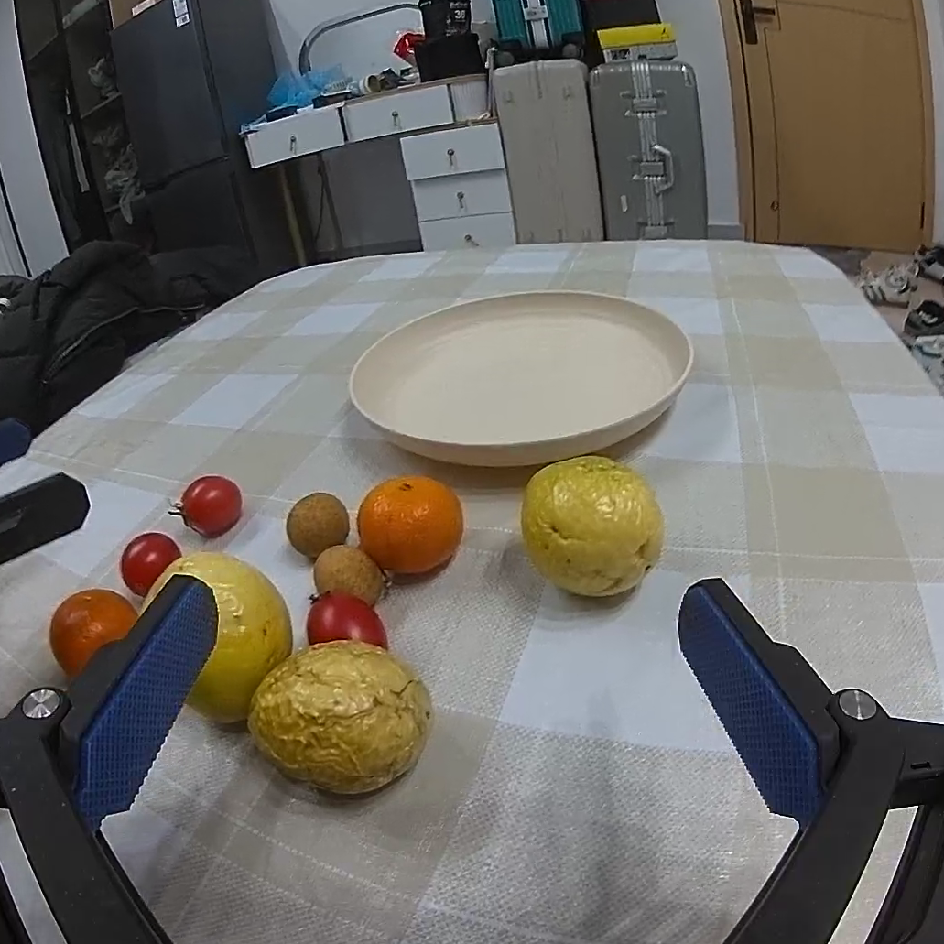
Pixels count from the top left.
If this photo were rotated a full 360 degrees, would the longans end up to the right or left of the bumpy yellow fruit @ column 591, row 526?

Left.

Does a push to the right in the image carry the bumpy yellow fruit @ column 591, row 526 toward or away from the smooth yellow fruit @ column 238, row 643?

Away from.

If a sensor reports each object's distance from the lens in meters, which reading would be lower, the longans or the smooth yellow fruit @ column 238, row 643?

The smooth yellow fruit.

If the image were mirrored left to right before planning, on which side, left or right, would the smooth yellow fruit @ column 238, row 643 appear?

Right.

